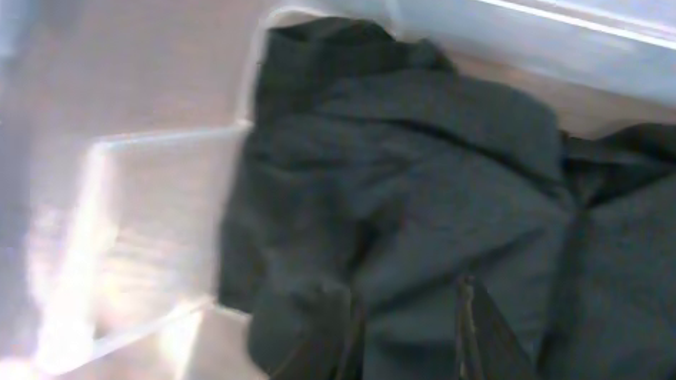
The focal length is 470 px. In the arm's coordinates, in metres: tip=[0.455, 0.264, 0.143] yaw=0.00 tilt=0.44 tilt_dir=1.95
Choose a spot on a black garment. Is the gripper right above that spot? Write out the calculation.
Black garment: pixel (410, 210)
Spot straight below the gripper: (432, 220)
Offset right in the image: about -0.009 m
Offset up in the image: about 0.004 m
Image right, in the arm's axes = (cos(yaw), sin(yaw)) = (cos(0.00), sin(0.00)) = (1.000, 0.000)
Image up, in the arm's axes = (-sin(yaw), cos(yaw)) = (0.000, 1.000)
Move = offset right * image right + offset up * image up = -0.009 * (1.000, 0.000) + 0.004 * (0.000, 1.000) = (-0.009, 0.004) m
Target = tip + move = (0.455, 0.264) + (-0.009, 0.004) = (0.446, 0.268) m
Distance to move = sqrt((-0.009)^2 + 0.004^2) = 0.010 m
Lined up (within 0.02 m)? 0.010 < 0.02, so yes
